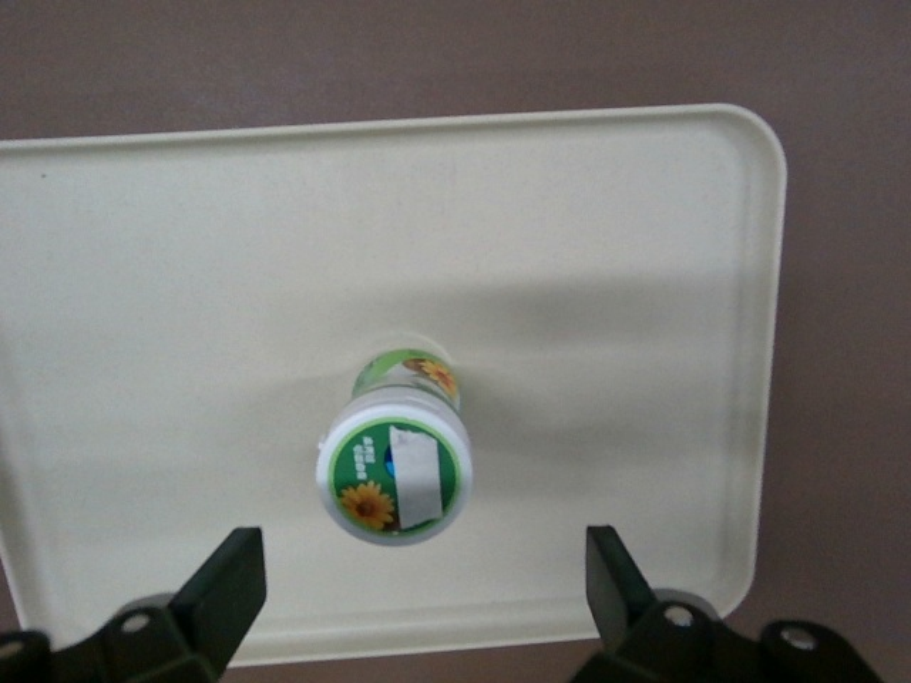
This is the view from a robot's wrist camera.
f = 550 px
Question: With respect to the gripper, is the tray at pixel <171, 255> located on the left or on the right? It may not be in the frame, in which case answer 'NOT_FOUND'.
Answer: left

